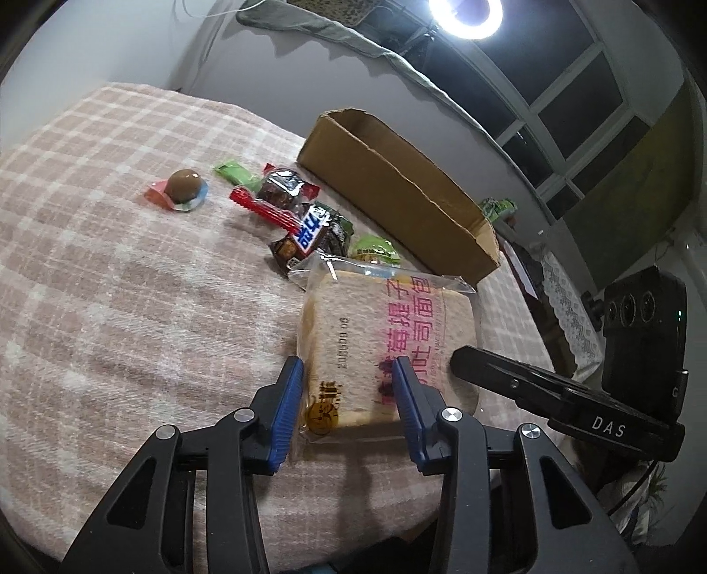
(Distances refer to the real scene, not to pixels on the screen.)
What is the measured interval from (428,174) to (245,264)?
1.096ft

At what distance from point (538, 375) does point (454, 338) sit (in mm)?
53

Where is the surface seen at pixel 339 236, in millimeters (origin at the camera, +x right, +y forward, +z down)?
(-7, 198, -43)

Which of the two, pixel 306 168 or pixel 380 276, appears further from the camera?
pixel 306 168

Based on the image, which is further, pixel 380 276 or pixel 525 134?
pixel 525 134

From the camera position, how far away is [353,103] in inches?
24.85

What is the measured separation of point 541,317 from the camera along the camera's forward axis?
1345 millimetres

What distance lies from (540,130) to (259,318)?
217.2cm

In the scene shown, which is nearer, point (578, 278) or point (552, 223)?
point (552, 223)

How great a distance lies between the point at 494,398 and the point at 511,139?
76.09 inches

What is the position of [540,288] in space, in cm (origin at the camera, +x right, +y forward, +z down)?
(89.7, 104.6, -2.3)

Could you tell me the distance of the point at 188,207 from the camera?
6.42 inches

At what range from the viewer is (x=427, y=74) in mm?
1091

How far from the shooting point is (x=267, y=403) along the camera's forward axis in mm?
84

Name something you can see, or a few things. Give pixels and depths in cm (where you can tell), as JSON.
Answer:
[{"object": "worktop", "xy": [111, 265]}, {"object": "bagged toast", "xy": [389, 336], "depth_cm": 12.7}]

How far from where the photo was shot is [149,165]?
0.160m

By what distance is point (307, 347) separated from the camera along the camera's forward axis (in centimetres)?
11.6

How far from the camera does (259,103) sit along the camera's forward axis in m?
0.590
